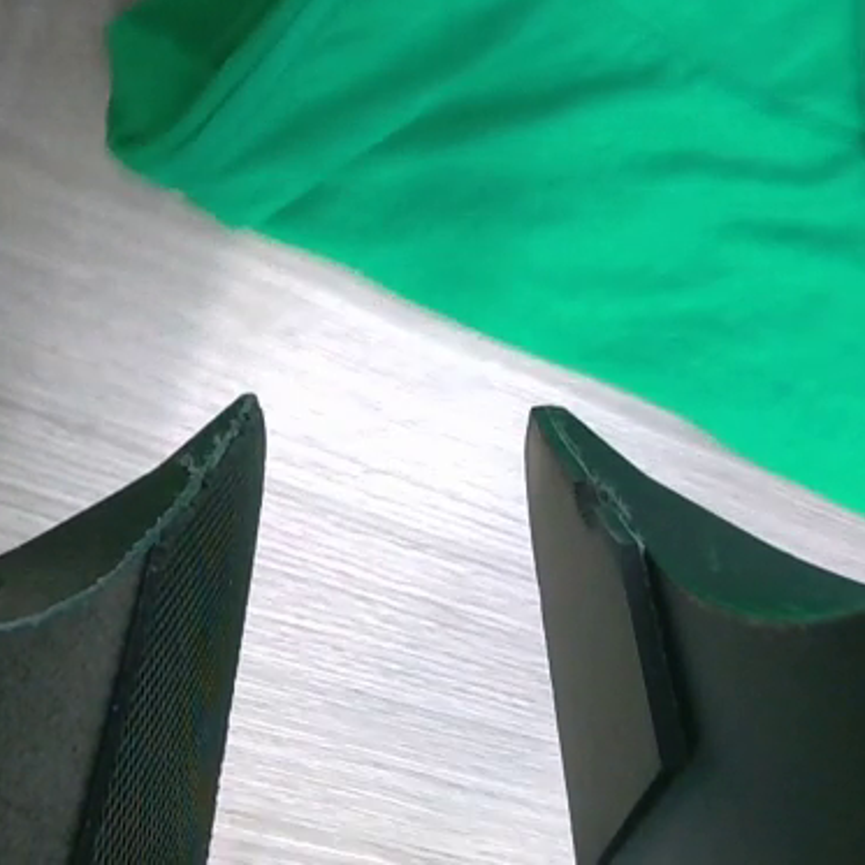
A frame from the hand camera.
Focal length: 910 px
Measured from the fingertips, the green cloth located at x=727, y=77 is 13.5cm away.
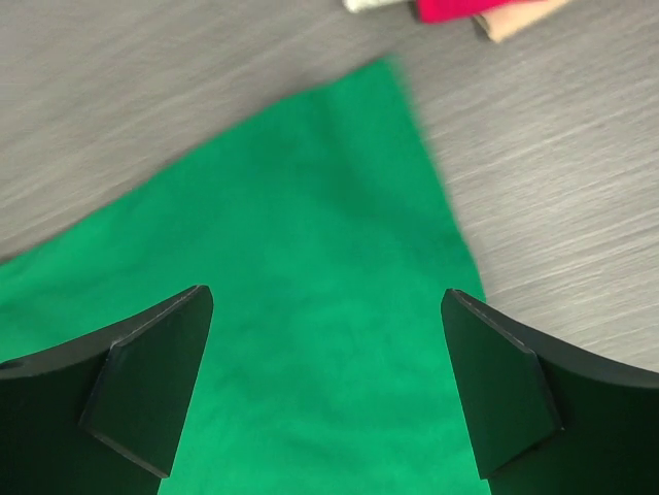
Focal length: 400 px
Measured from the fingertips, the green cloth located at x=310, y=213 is 14.7cm away.
